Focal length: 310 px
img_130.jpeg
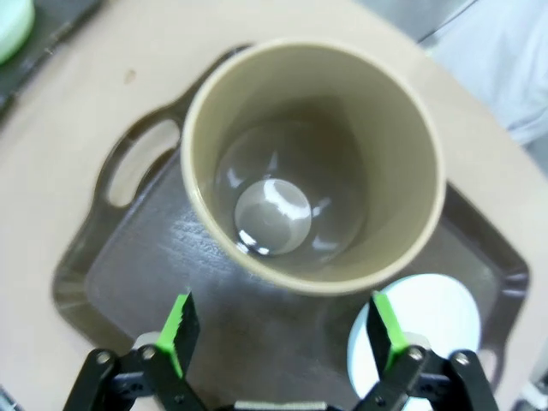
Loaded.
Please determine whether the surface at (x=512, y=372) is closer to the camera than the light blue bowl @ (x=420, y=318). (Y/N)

N.

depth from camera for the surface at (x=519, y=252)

Around 27.9 centimeters.

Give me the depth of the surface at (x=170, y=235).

Around 23.9 centimeters.

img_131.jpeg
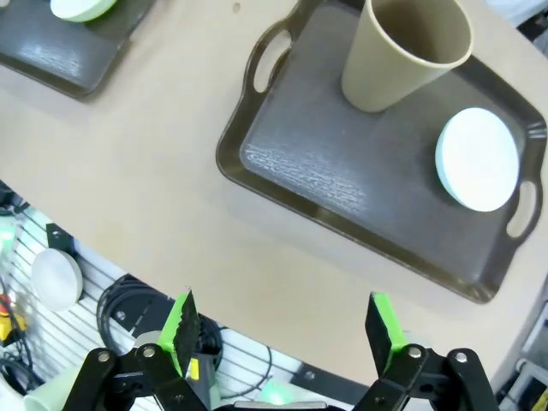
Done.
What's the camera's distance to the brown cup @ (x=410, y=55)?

Around 17.7 centimeters.

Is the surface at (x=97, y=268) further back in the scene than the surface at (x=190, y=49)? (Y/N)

Y.

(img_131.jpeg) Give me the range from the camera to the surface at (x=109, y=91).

Around 33.9 centimeters.

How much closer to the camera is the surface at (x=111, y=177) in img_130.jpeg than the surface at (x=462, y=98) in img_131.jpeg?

11.6 centimeters.

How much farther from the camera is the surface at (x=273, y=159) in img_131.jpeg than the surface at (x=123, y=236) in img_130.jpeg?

10.5 centimeters.

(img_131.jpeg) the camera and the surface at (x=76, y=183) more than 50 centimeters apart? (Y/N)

N.

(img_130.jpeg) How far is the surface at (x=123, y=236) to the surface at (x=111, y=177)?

Around 5.0 centimeters.

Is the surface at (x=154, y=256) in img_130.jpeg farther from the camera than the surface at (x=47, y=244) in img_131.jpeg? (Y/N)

N.

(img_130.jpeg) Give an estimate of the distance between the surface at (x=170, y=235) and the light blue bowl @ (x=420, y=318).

Around 20.1 centimeters.

